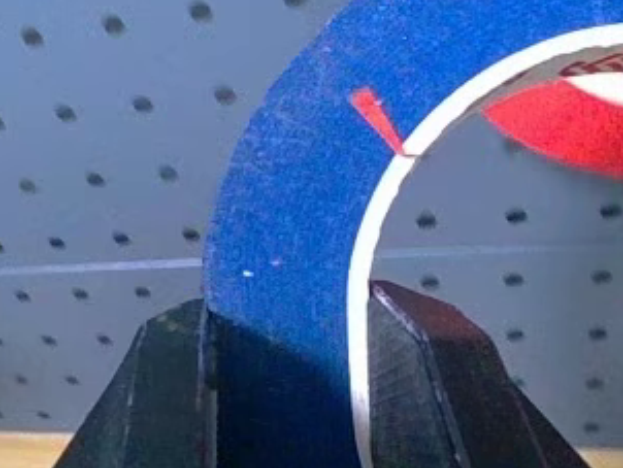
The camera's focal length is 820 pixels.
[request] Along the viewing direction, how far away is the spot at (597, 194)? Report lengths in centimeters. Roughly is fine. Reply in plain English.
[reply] Around 25 centimetres.
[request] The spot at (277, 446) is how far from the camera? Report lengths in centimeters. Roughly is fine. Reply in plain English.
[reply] It's roughly 9 centimetres from the lens.
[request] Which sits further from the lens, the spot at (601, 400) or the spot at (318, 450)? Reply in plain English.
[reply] The spot at (601, 400) is further away.
